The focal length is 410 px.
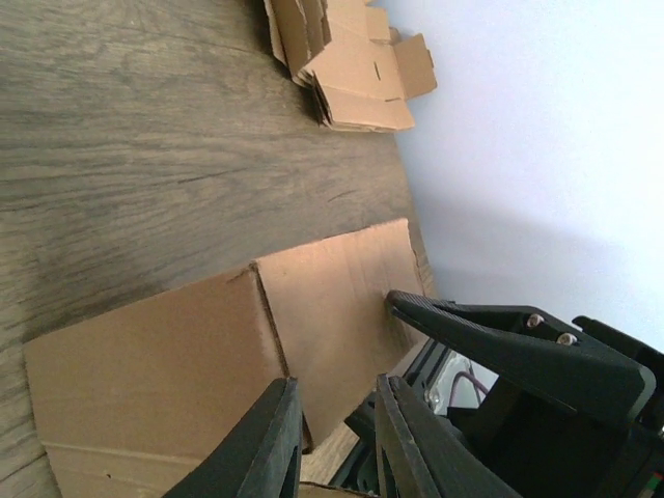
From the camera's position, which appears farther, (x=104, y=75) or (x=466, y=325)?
(x=104, y=75)

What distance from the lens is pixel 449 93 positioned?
0.64 meters

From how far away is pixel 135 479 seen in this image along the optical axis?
0.15 m

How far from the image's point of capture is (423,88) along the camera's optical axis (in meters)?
0.63

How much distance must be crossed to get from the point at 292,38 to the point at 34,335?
32.6 centimetres

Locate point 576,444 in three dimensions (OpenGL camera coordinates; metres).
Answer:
(0.083, -0.066, -0.138)

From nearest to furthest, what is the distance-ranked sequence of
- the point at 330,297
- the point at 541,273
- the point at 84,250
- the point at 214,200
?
the point at 330,297 < the point at 84,250 < the point at 214,200 < the point at 541,273

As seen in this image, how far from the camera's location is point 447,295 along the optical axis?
73.2 cm

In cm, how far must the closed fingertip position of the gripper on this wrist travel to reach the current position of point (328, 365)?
2.2

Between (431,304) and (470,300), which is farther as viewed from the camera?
(470,300)

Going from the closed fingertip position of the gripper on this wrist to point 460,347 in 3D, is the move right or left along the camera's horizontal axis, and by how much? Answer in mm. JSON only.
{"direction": "right", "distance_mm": 39}

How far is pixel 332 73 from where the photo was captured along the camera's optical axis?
49.2cm

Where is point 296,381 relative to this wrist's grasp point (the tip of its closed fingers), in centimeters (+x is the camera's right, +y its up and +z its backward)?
(-0.9, 0.6, 0.6)

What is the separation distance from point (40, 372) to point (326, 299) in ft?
0.54

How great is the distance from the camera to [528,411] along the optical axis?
0.544 feet

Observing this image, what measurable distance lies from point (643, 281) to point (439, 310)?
0.59 metres

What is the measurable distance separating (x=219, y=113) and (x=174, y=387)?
0.27m

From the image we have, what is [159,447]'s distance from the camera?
0.454ft

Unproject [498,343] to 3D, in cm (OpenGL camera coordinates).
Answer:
(5.2, -2.9, -12.9)

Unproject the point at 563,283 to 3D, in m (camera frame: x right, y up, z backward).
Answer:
(0.357, -0.049, -0.632)

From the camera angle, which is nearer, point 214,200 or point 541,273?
point 214,200

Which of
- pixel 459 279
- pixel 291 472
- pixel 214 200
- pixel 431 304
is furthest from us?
pixel 459 279

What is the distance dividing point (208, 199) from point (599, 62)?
0.54 metres

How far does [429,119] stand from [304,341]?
0.62 meters

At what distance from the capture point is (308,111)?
456 millimetres

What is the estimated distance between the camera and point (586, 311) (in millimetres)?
627

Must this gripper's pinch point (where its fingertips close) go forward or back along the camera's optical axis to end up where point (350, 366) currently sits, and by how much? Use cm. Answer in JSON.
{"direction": "forward", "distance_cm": 3.1}
